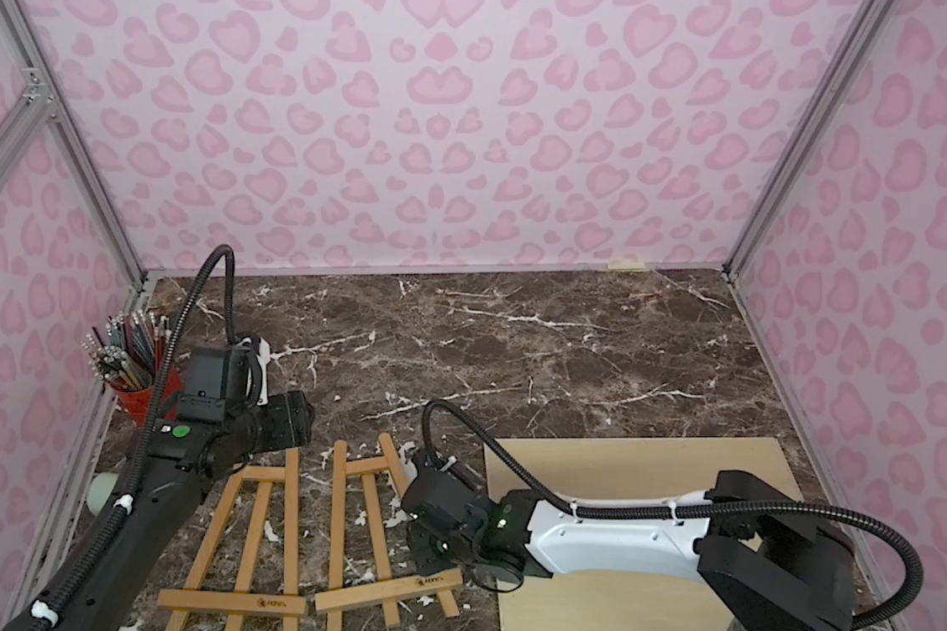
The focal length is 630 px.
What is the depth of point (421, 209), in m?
1.171
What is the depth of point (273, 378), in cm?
108.4
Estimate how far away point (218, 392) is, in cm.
62.9
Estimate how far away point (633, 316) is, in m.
1.165
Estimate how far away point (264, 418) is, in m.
0.732
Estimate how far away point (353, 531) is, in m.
0.908
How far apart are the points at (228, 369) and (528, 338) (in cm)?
63.1
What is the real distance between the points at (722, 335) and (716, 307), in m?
0.069
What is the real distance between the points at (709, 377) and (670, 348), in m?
0.080
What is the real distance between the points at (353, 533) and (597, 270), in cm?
70.0
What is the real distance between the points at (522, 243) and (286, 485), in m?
0.647
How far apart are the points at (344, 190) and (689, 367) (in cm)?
68.1
